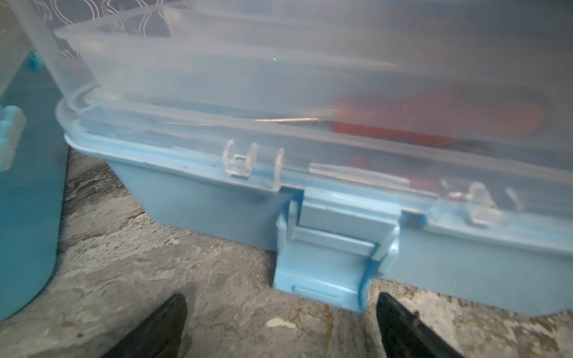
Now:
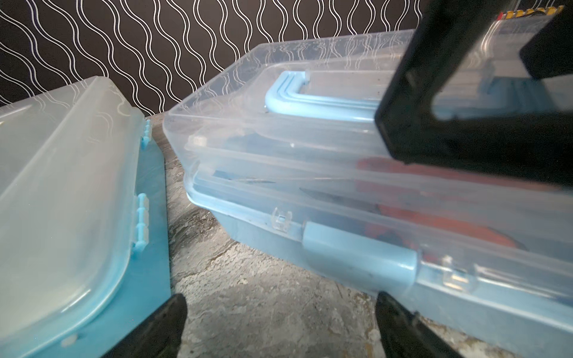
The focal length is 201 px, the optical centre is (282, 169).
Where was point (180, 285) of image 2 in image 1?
[74, 250]
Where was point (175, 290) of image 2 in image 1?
[66, 256]
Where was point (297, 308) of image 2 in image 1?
[243, 267]
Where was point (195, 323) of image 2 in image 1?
[93, 296]
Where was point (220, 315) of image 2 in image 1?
[134, 284]
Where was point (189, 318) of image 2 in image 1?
[83, 290]
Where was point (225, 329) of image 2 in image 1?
[140, 299]
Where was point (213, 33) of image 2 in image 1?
out of view
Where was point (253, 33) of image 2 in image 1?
out of view
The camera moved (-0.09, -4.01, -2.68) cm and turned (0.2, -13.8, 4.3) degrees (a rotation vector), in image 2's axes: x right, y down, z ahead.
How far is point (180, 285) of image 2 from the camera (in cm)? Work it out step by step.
In image 1: (74, 250)
Lens distortion: small, but non-square pixels can throw off triangulation
Depth ≈ 17.6 cm
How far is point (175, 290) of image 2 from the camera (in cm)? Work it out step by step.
In image 1: (66, 256)
Lens distortion: small, but non-square pixels can throw off triangulation
Depth ≈ 17.4 cm
